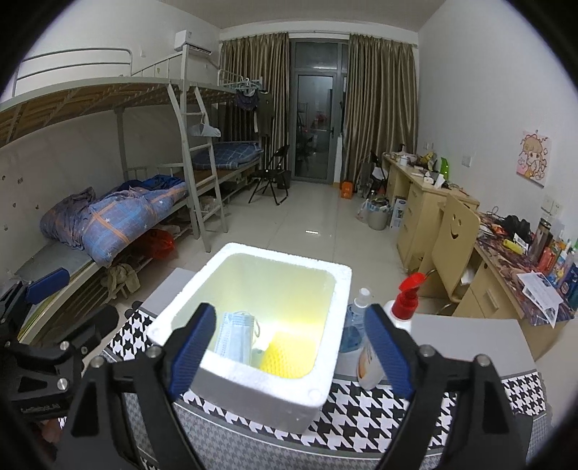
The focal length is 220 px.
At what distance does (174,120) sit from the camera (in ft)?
7.859

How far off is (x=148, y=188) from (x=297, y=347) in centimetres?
187.3

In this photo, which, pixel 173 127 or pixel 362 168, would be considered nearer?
pixel 173 127

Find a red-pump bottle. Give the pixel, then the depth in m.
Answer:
[406,306], 0.207 m

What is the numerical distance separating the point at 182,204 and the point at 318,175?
2595mm

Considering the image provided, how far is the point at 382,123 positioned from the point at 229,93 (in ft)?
7.478

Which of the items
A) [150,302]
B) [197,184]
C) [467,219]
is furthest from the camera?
[197,184]

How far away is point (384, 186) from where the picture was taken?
2.669 metres

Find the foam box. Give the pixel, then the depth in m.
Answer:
[327,376], 0.147 m

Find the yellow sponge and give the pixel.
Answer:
[287,356]

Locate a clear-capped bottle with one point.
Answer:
(355, 325)

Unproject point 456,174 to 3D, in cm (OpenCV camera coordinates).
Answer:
(166.9, -71.7, 165.8)

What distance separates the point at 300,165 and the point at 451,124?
8.478ft

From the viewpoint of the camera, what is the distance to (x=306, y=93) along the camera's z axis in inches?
119.37

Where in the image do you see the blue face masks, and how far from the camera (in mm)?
(234,336), 223 mm

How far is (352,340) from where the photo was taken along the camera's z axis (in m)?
0.319

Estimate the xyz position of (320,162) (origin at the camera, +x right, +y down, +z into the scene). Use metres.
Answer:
(0.540, -1.441, 3.585)

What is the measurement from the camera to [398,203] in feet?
7.183

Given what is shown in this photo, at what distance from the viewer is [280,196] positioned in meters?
3.092

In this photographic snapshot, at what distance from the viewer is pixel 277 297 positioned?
0.300m

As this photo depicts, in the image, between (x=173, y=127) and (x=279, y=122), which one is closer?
(x=173, y=127)

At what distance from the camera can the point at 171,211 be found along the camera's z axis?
1.567 meters
